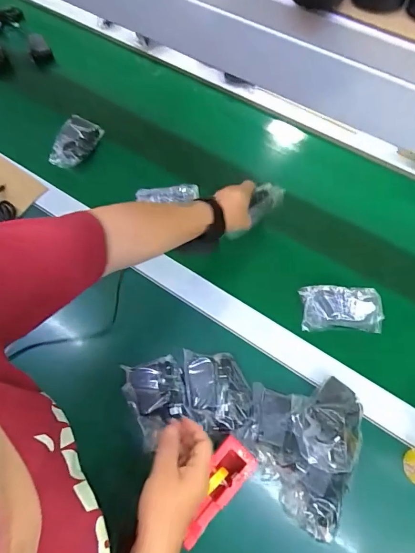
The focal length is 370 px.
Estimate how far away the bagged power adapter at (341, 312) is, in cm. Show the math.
Edge pixels: (303, 307), (383, 310)
Physical span ~ 13.0 cm
Span in the image = sqrt((383 - 303)**2 + (310 - 307)**2) = 80 px
Depth = focal length * physical span / span in the image = 370 * 13.0 / 80 = 60.1 cm
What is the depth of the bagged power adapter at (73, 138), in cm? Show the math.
Edge pixels: (88, 120), (60, 168)
Physical span ~ 11.5 cm
Span in the image = sqrt((88 - 60)**2 + (168 - 120)**2) = 56 px
Depth = focal length * physical span / span in the image = 370 * 11.5 / 56 = 76.0 cm
